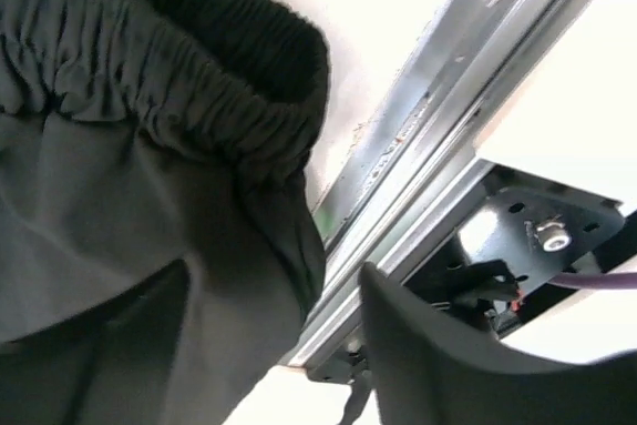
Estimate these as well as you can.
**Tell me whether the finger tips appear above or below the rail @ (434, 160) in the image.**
Below.

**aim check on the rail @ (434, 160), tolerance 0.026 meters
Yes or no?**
No.

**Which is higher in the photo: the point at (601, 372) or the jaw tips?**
The jaw tips.

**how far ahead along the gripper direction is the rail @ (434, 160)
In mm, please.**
49 millimeters forward.

